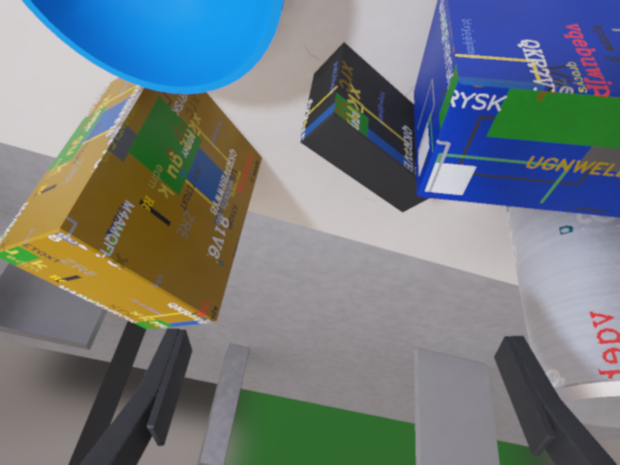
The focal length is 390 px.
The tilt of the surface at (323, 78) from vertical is 0°.
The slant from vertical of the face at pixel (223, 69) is 3°.
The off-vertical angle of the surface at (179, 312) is 90°.
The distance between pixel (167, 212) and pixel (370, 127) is 9.2 cm.
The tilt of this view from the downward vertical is 56°.
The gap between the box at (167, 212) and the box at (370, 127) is 5.7 cm.
